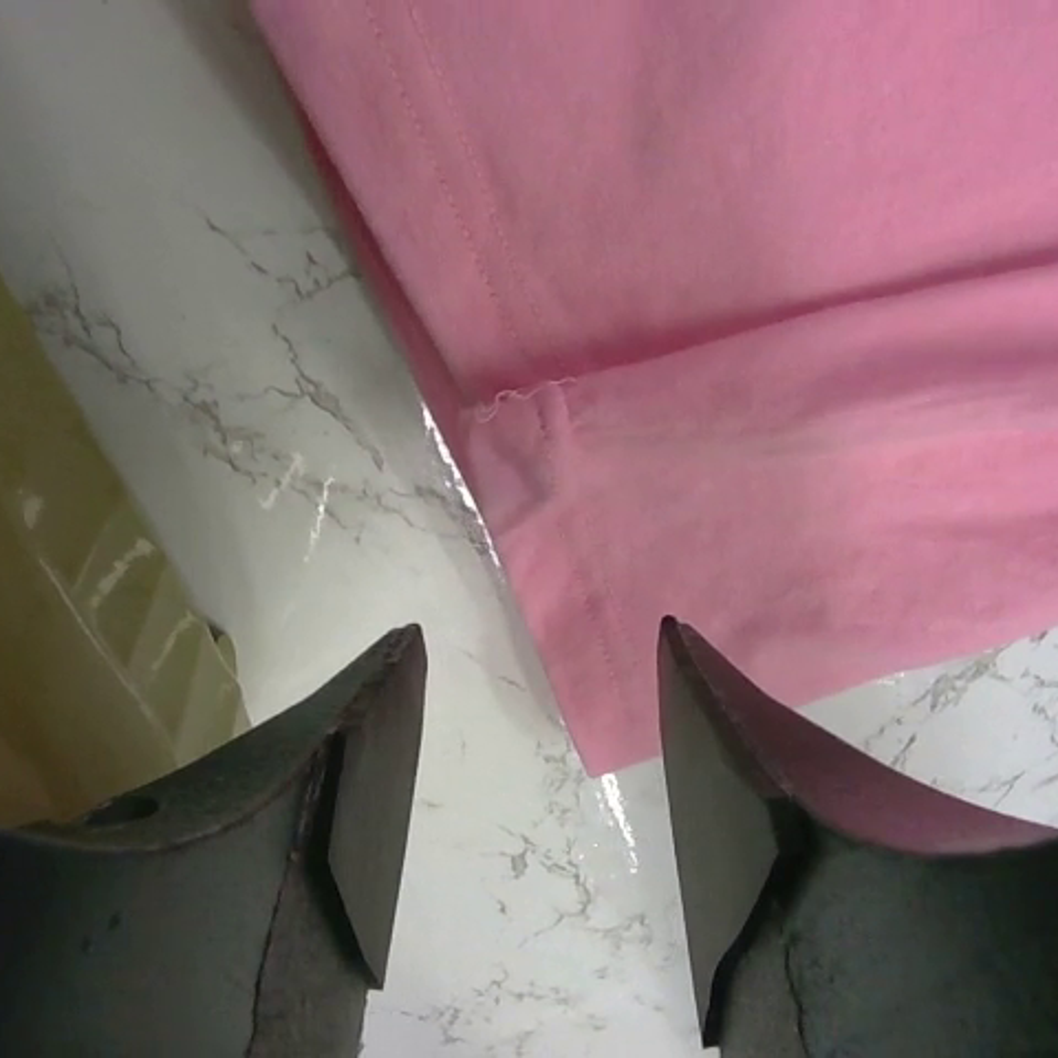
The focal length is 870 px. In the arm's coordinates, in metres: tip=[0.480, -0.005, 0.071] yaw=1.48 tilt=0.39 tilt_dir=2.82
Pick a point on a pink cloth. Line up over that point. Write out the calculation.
Pink cloth: at (821, 318)
Where the gripper would land: (520, 529)
Gap right in the image ≈ 0.066 m
Gap up in the image ≈ 0.040 m
Image right, in the arm's axes = (cos(yaw), sin(yaw)) = (cos(1.48), sin(1.48)) = (0.091, 0.996)
Image up, in the arm's axes = (-sin(yaw), cos(yaw)) = (-0.996, 0.091)
Move = gap right · image right + gap up · image up = 0.066 · (0.091, 0.996) + 0.040 · (-0.996, 0.091) = (-0.034, 0.069) m
Goal = tip + move = (0.480, -0.005) + (-0.034, 0.069) = (0.446, 0.064) m
Length of the move = √((-0.034)² + 0.069²) = 0.077 m
Lined up before moving (within 0.02 m)? 0.077 ≥ 0.02, so no
